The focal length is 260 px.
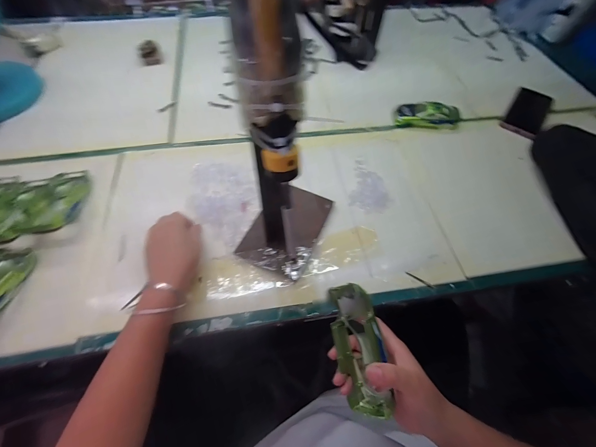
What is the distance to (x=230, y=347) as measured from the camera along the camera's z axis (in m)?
0.685

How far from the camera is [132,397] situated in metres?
0.253

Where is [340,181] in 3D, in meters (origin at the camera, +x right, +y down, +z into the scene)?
(0.076, -0.075, 0.461)

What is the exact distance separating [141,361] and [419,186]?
473 mm

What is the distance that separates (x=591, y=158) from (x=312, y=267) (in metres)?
0.547

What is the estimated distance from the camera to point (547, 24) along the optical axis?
2.357 feet

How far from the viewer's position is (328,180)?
18.20 inches

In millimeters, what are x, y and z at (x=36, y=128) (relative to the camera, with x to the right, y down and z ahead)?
(-490, -178, 488)

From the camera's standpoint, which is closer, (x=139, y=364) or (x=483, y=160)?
(x=139, y=364)

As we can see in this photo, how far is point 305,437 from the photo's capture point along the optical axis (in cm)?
39.6

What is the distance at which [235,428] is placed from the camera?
603 mm

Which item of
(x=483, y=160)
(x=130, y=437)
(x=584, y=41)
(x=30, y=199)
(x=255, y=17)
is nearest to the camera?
(x=255, y=17)

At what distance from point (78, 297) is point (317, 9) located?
0.884 m

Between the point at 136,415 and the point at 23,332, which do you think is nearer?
the point at 136,415

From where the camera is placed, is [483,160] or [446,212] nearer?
[446,212]

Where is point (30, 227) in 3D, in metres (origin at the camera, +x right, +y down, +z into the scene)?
(-0.364, 0.006, 0.354)

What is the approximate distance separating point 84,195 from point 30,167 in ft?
0.375

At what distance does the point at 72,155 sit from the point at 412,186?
0.609m

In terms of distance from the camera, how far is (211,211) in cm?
41.3

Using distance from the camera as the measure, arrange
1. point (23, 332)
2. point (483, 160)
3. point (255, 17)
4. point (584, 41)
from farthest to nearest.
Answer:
point (584, 41) → point (483, 160) → point (23, 332) → point (255, 17)

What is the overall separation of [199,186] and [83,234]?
181mm

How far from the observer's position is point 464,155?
0.500m

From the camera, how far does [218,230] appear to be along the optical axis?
1.308 ft
